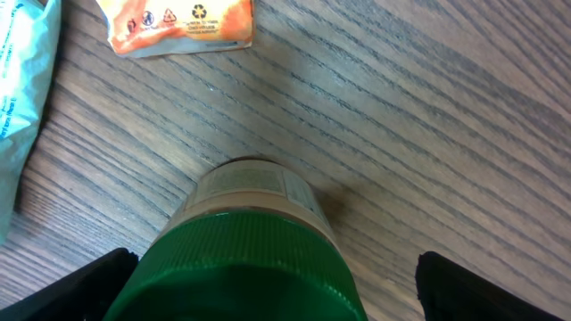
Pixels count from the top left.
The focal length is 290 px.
You point straight at the teal packet at pixel (30, 21) after moving 92 mm left and 73 mm up.
Seen from the hand camera, aiming at the small orange packet at pixel (157, 27) calls for a shift up.
Projected onto the approach axis, the distance from the fingertips to the small orange packet at pixel (157, 27) comes to 35 mm.
The lateral move that lines the hand up with the green cap is 8 mm left.
The sideways correction needed to align the end effector with the small orange packet at pixel (157, 27) is 42 mm left.
Along the gripper's pointing direction, the teal packet at pixel (30, 21) lies ahead of the fingertips by 43 mm.
